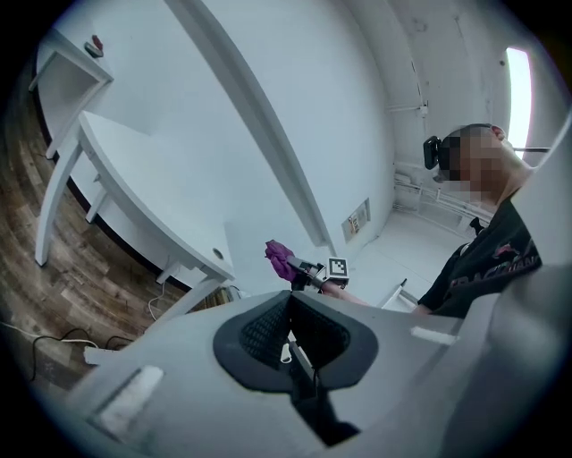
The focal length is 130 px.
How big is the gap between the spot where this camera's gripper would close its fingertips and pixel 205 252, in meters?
0.456

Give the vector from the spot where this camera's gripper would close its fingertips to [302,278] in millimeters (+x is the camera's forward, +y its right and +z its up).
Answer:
(277, 34, -107)

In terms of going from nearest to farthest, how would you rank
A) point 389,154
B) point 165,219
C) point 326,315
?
1. point 326,315
2. point 165,219
3. point 389,154

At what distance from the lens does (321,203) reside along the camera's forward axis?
118.6 centimetres

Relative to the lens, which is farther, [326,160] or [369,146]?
[369,146]

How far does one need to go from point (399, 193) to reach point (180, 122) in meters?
2.883

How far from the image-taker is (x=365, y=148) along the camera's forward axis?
3.997 feet

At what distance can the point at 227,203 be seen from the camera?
3.042 feet

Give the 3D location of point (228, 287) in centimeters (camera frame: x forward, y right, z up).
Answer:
(112.2, -55.3, -57.8)

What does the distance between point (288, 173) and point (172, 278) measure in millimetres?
1309

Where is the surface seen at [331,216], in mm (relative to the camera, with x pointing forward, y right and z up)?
(1317, 425, 88)

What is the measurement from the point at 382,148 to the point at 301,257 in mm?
1694

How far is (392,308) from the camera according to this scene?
1.308 m

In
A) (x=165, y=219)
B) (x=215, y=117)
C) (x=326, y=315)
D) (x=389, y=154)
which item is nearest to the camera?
(x=326, y=315)

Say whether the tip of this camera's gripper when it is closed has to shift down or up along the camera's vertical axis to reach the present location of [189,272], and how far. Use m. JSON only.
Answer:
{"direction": "down", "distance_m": 0.349}

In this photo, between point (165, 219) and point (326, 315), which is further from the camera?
point (165, 219)

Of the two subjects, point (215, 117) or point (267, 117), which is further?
point (267, 117)

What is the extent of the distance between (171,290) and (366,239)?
2.523m

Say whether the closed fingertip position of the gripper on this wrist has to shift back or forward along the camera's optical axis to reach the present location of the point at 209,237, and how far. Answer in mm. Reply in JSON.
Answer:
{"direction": "forward", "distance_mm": 456}

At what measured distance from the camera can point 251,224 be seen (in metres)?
1.091

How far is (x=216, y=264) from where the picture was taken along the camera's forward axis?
1.499ft

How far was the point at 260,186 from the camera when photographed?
3.280ft

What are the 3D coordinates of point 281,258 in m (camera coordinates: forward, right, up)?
(0.414, -0.023, -0.104)

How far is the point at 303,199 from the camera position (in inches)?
48.67

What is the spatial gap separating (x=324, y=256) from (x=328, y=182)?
98.1 cm

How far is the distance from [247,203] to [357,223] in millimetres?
1414

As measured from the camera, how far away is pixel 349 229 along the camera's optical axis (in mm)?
1637
